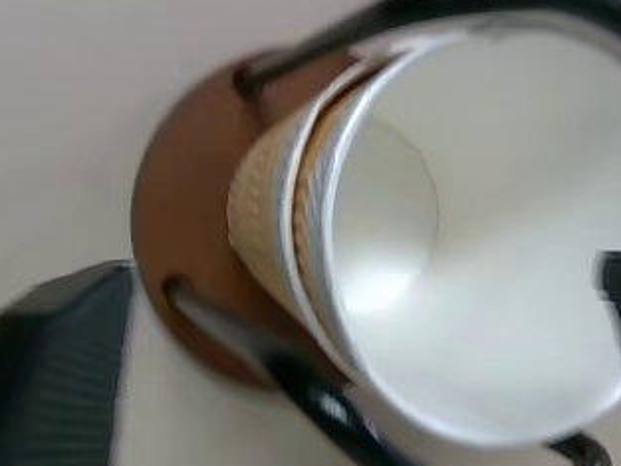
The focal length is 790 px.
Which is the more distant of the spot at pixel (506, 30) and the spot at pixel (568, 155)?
spot at pixel (568, 155)

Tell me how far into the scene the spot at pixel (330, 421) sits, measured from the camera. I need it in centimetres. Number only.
13.5

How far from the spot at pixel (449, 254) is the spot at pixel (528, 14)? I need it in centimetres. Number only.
10.6

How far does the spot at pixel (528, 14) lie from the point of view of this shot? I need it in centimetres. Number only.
13.8

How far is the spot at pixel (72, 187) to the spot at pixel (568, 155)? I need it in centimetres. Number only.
13.3

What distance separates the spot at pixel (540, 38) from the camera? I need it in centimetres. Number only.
14.9

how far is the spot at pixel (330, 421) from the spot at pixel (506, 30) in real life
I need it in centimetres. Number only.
7.9

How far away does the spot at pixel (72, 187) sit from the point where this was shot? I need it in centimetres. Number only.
22.0

